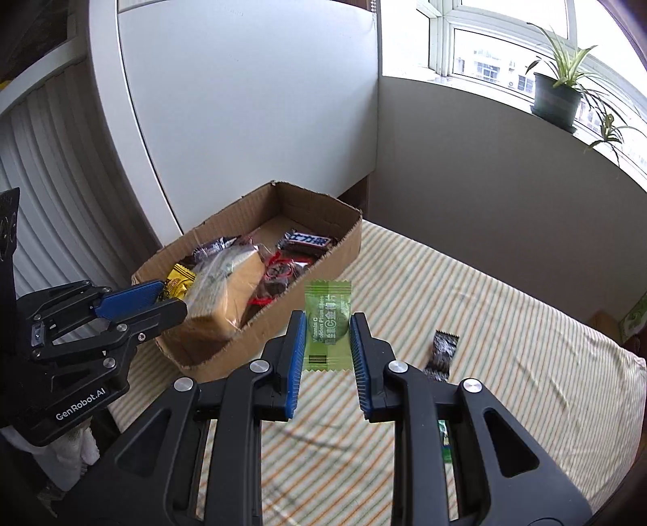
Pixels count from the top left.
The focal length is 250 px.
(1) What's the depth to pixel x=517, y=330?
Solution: 22.4 cm from the camera.
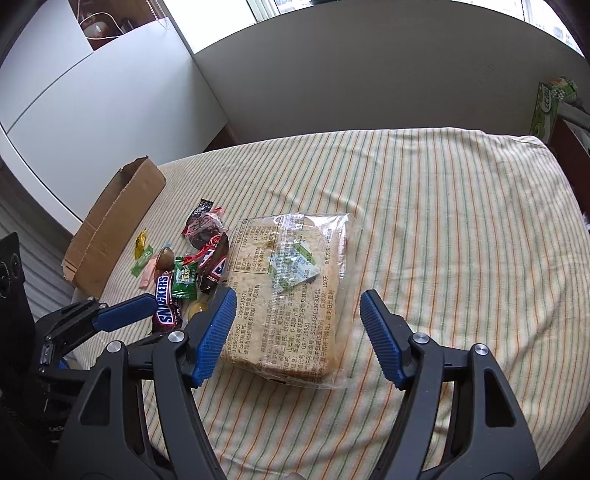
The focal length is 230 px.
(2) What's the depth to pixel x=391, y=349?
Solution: 7.1 cm from the camera.
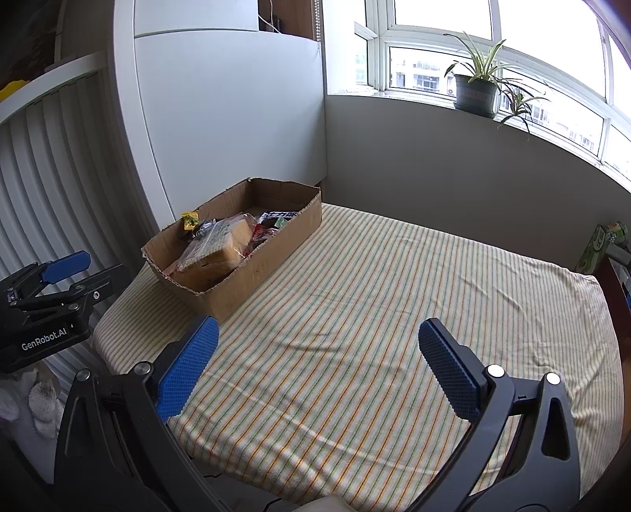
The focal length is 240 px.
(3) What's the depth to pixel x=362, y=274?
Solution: 32.0 cm from the camera.
